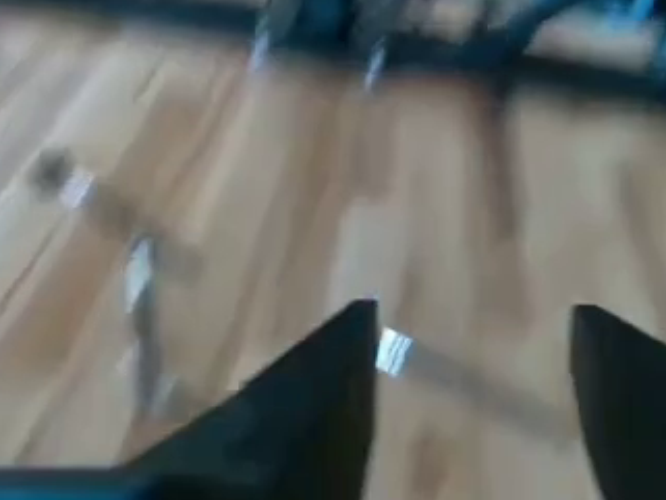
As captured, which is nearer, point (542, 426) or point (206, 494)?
point (206, 494)

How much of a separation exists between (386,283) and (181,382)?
140 millimetres

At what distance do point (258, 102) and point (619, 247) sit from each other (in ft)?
1.03

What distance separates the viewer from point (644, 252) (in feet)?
1.56

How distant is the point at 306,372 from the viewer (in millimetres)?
79

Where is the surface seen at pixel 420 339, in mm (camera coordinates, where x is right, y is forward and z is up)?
(53, 405, -53)

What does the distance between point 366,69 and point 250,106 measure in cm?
12.6

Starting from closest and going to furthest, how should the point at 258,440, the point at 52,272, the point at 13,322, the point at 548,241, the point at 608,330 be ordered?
the point at 258,440 < the point at 608,330 < the point at 13,322 < the point at 52,272 < the point at 548,241

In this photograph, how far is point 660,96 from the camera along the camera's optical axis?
62.3 centimetres

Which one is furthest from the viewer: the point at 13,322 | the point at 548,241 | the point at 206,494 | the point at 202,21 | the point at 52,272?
the point at 202,21

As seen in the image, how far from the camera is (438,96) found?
0.61 m

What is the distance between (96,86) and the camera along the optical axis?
56.8cm

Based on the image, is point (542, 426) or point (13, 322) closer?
point (542, 426)

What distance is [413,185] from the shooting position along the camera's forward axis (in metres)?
0.51

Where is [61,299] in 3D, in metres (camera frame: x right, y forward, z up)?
(-0.153, 0.409, -0.028)

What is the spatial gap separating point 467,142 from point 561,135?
3.68 inches

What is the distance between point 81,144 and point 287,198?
155 millimetres

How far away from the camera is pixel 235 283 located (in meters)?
0.43

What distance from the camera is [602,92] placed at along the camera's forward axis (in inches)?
24.52

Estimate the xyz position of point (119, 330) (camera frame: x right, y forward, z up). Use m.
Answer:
(-0.117, 0.396, -0.045)

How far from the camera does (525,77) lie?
623 millimetres

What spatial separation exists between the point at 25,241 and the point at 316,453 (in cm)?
41.7

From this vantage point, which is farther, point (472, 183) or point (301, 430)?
point (472, 183)
